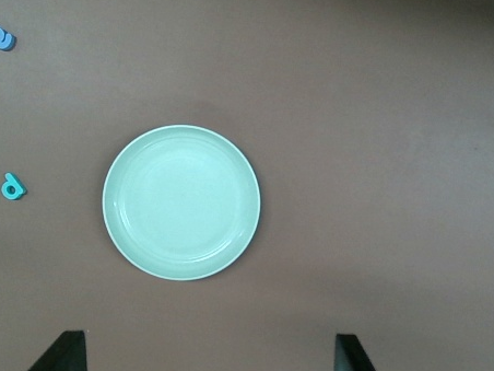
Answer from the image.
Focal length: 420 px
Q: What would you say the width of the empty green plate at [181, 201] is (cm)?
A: 20.1 cm
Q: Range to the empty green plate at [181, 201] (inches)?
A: 21.8 in
